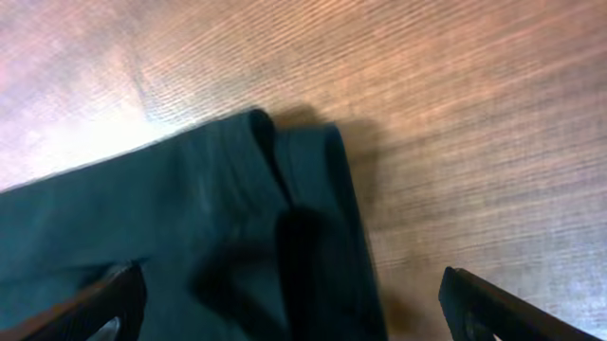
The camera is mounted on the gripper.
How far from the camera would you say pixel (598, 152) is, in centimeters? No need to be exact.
Approx. 9 centimeters.

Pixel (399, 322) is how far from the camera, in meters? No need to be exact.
Approx. 0.12 meters.

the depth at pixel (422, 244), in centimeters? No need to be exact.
Approx. 11 centimeters.

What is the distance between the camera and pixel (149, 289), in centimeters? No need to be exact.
Approx. 15 centimeters.

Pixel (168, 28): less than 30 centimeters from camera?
Yes.

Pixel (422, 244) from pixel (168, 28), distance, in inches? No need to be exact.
Approx. 6 inches.

